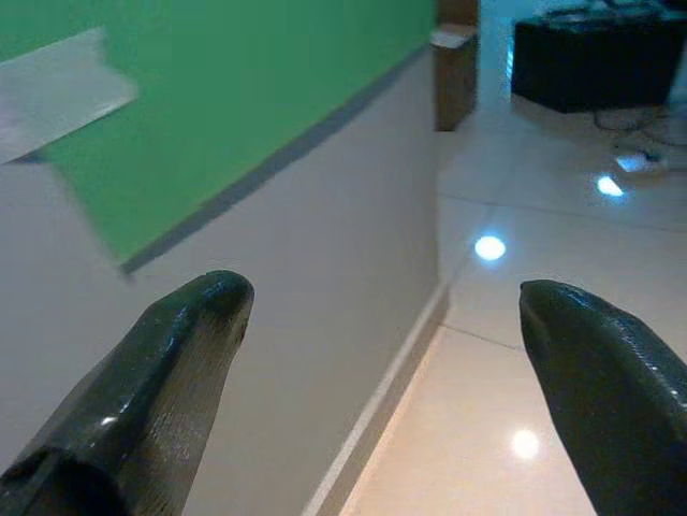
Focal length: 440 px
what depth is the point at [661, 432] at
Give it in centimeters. about 6.1 cm
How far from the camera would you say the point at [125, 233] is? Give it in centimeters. about 31.7 cm
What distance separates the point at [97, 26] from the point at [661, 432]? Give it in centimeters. about 33.6 cm
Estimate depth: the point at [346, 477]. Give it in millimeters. about 754 mm
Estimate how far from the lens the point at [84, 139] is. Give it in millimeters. about 278 mm
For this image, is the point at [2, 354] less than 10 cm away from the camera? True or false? false
